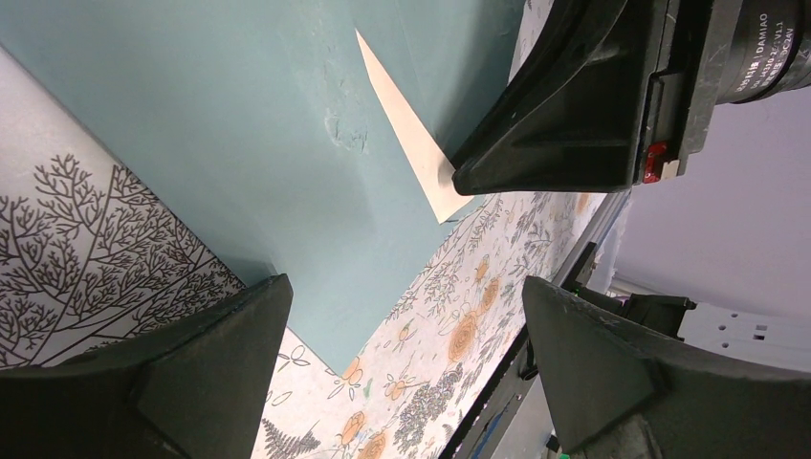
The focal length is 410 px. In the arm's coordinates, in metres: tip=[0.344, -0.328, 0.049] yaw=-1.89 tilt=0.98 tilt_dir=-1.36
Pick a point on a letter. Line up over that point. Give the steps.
Letter: pixel (411, 143)
Where the gripper would land: (330, 255)
Gap right in the image ≈ 0.051 m
Gap up in the image ≈ 0.037 m
Image right, in the arm's axes = (cos(yaw), sin(yaw)) = (cos(-1.89), sin(-1.89)) = (-0.314, -0.949)
Image up, in the arm's axes = (-sin(yaw), cos(yaw)) = (0.949, -0.314)
Move = gap right × image right + gap up × image up = 0.051 × (-0.314, -0.949) + 0.037 × (0.949, -0.314) = (0.019, -0.060) m
Goal = tip + move = (0.344, -0.328) + (0.019, -0.060) = (0.363, -0.388) m
Length of the move = √(0.019² + (-0.060)²) = 0.063 m
Already lined up (within 0.02 m)? 0.063 ≥ 0.02, so no
